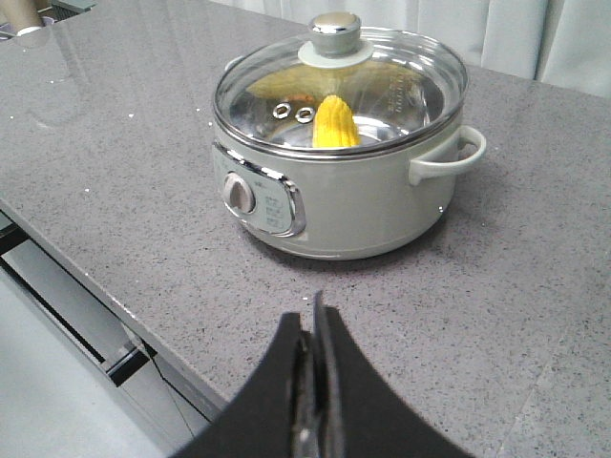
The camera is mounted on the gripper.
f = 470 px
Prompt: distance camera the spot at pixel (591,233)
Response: 469 millimetres

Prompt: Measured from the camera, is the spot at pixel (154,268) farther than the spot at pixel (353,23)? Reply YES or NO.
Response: YES

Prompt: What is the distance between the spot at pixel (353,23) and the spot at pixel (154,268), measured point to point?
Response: 301 millimetres

